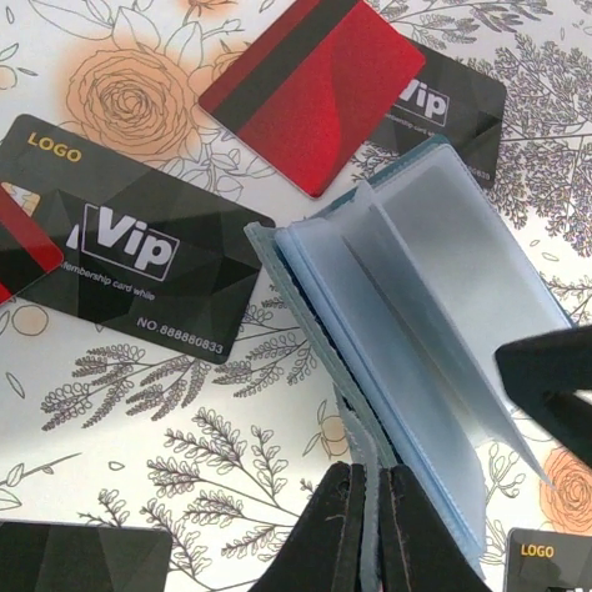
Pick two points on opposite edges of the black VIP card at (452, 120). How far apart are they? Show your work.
Actual span ≈ 4.9 cm
Edges: (400, 95), (499, 142)
Apparent span = √((499 − 400)² + (142 − 95)²) = 110 px
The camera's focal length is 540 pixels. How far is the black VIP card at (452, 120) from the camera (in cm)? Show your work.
Depth = focal length × actual span / apparent span = 540 × 4.9 / 110 = 24.1 cm
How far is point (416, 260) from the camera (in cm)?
13.1
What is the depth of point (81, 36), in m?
0.176
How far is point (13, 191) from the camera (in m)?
0.160
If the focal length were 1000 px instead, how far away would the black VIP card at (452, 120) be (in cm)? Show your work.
Depth = focal length × actual span / apparent span = 1000 × 4.9 / 110 = 44.5 cm
